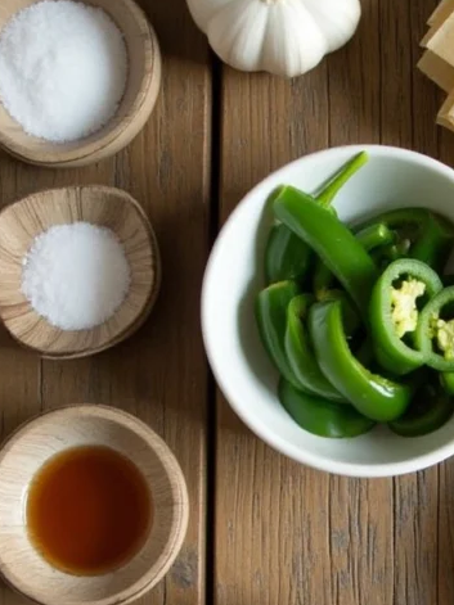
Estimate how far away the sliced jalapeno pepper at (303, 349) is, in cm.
58.9
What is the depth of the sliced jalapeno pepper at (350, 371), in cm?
58.0
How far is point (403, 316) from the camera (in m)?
0.583
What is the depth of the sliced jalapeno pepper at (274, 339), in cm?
59.3
